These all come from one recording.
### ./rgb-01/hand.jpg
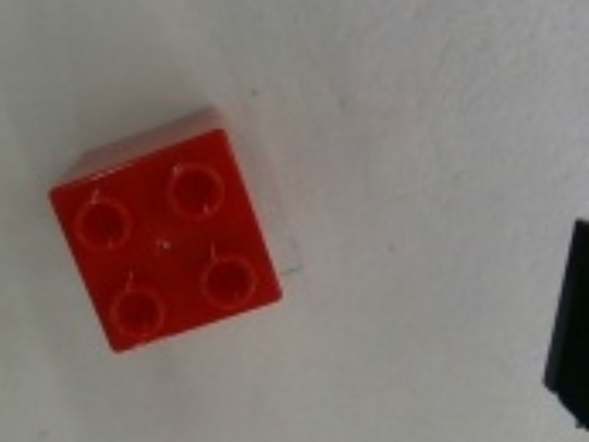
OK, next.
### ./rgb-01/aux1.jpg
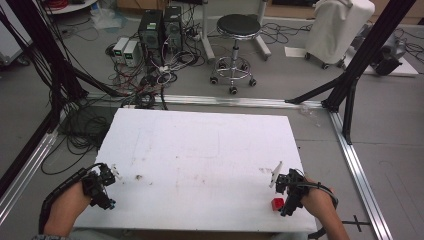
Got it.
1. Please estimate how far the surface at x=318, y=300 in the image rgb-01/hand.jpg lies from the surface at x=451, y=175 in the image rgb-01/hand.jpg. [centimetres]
3.9 cm
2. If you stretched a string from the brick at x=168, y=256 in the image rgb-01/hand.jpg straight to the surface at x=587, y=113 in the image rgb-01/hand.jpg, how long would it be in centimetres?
9.8 cm
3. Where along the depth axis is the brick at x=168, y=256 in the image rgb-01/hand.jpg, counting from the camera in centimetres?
12.3 cm
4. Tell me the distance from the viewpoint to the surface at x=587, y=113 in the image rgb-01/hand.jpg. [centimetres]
17.1 cm
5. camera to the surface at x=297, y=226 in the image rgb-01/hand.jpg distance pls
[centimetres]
16.5 cm
